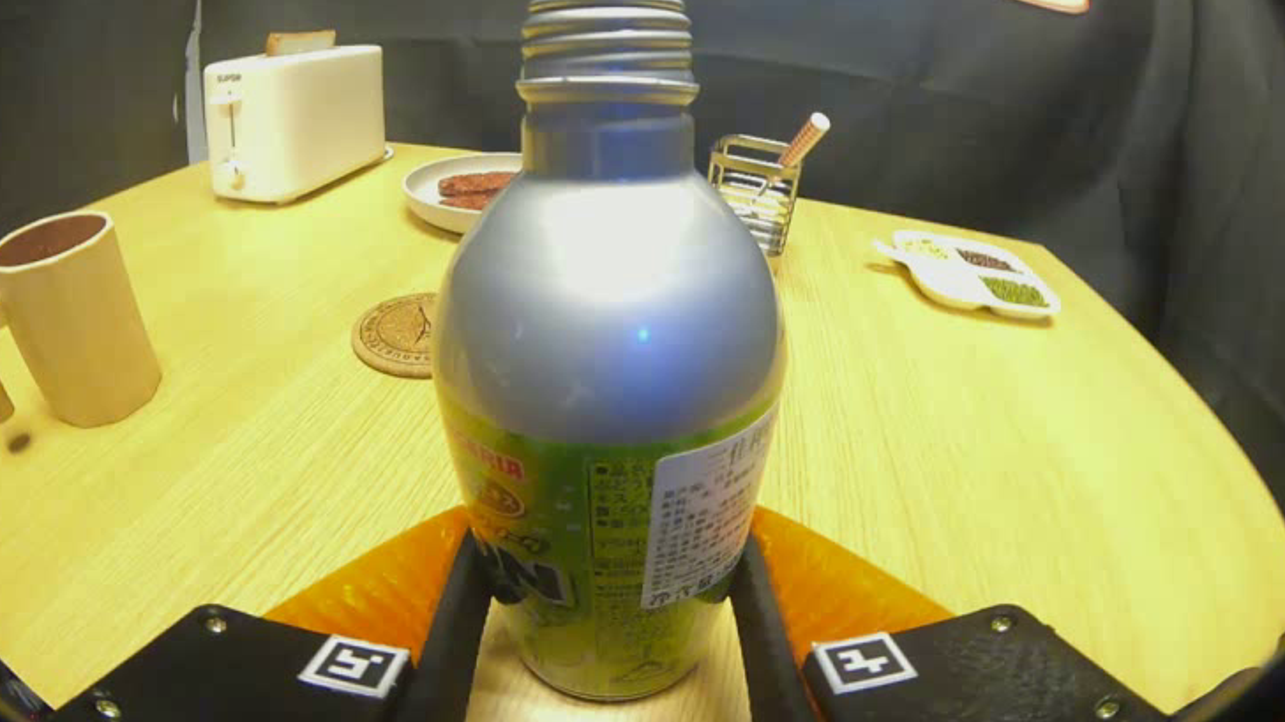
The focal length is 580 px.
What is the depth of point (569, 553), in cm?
9.2
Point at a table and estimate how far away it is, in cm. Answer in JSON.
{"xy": [1021, 452], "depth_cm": 24.1}
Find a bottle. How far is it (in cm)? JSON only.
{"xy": [609, 332], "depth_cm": 7.8}
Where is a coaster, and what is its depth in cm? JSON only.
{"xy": [394, 336], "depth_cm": 32.0}
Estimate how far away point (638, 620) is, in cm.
10.3
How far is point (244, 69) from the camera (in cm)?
44.8
